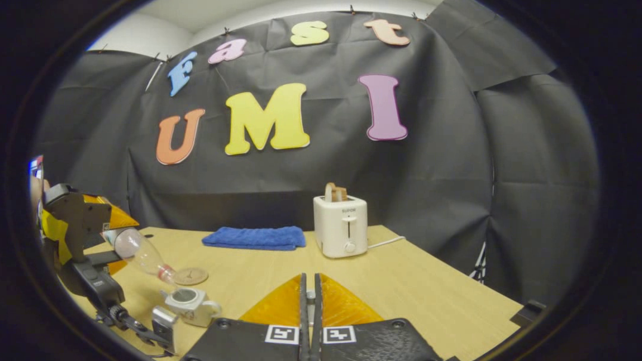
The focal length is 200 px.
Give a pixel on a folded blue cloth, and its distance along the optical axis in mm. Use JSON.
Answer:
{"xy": [255, 238], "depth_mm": 622}

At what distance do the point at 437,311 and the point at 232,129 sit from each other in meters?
0.936

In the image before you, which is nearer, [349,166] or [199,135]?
[349,166]

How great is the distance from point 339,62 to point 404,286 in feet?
3.089

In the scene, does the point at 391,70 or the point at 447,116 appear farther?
the point at 391,70

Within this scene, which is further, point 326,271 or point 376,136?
point 376,136

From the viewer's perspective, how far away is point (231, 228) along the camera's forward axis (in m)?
0.718

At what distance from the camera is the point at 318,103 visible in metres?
0.707

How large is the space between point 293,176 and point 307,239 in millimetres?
271

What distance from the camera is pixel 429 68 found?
0.604 meters

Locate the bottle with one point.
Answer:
(138, 253)

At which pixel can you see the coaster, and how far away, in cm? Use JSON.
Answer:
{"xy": [190, 276], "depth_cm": 31.7}

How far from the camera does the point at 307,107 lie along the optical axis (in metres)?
0.713

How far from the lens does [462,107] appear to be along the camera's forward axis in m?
0.572

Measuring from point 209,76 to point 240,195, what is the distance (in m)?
0.793

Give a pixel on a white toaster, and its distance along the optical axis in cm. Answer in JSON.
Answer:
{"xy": [341, 226], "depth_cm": 46.4}

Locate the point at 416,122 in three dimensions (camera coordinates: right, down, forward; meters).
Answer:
(0.365, -0.257, 0.631)

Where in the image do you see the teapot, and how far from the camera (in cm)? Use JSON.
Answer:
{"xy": [190, 305], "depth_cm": 15.1}

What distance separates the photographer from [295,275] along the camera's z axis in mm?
385

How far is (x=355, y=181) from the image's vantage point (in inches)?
27.56

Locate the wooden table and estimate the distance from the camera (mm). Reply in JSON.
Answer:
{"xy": [419, 293], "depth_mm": 252}

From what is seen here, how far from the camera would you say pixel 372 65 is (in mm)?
672

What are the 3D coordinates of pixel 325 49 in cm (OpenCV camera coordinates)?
(2.8, -72.8, 72.4)
